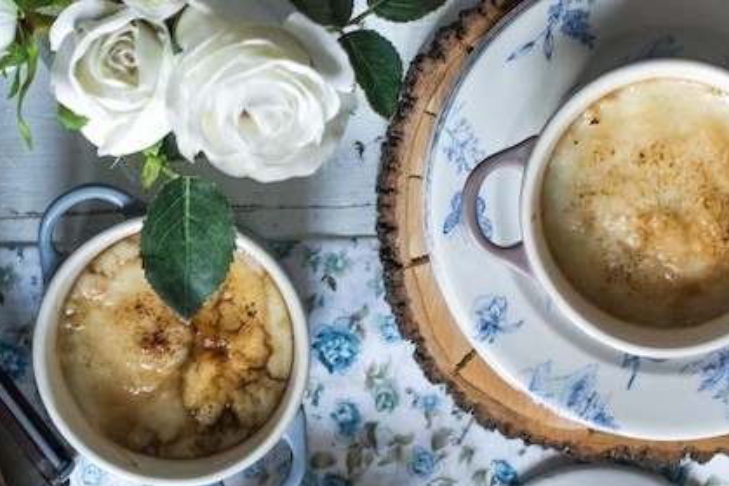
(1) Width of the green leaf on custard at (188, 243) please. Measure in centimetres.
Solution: 3.0 centimeters
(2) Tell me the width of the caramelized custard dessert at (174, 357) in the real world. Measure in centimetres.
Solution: 8.8 centimeters
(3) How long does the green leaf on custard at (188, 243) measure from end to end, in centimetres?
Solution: 4.6 centimeters
